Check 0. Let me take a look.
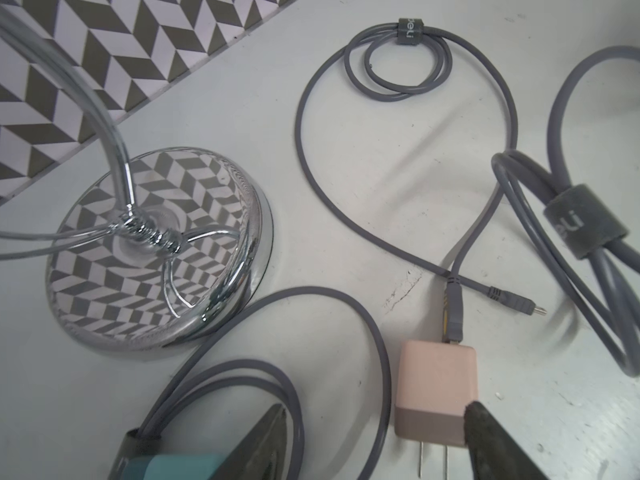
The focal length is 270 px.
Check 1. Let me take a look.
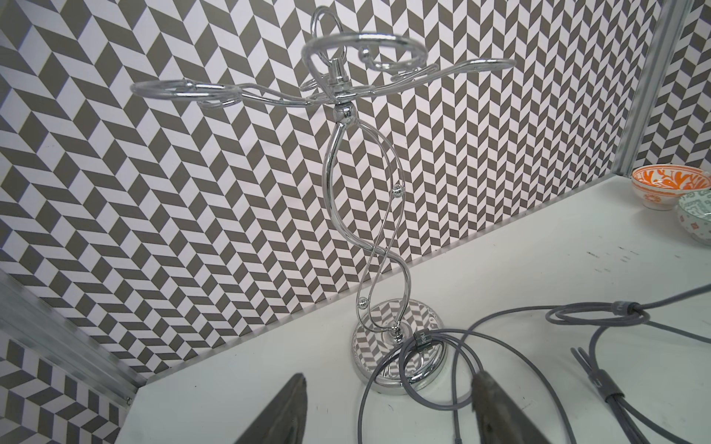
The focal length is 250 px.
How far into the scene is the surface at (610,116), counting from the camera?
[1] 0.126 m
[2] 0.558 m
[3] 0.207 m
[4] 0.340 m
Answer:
[2]
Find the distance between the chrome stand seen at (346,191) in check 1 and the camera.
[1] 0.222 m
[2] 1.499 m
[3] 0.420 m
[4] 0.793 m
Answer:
[3]
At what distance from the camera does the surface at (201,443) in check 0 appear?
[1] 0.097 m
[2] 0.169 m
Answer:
[2]
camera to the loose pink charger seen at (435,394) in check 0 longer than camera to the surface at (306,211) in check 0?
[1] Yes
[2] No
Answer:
[2]
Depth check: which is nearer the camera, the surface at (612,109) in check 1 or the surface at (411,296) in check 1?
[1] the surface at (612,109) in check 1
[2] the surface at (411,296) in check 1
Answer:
[2]
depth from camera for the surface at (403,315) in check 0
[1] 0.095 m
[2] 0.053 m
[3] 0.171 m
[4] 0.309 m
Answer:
[3]
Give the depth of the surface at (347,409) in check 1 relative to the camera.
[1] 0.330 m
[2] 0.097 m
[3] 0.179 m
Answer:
[1]
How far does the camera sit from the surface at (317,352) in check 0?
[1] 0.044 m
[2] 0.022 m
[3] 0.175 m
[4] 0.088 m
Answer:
[3]
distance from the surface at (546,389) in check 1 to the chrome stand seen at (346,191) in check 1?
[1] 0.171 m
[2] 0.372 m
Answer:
[2]
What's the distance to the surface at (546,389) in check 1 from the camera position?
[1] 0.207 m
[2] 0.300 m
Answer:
[2]
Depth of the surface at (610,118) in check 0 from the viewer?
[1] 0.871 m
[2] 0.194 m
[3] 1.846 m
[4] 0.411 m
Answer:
[2]
